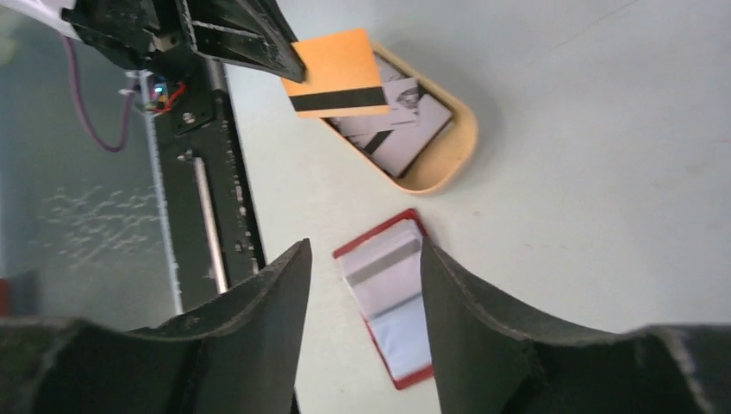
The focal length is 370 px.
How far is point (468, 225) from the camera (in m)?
0.38
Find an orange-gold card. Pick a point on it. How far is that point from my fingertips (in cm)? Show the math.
Where the fingertips would meet: at (364, 249), depth ≈ 14.9 cm
Orange-gold card: at (339, 90), depth ≈ 24.9 cm
Forward = object depth − fingertip depth = 24.9 − 14.9 = 10.0 cm
Right of the fingertips ≈ -1.8 cm
Down from the fingertips ≈ -9.5 cm
Distance = √(forward² + right² + down²) = √(10.0² + (-1.8)² + (-9.5)²) = 13.9 cm
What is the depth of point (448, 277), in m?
0.10
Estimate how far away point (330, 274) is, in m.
0.42
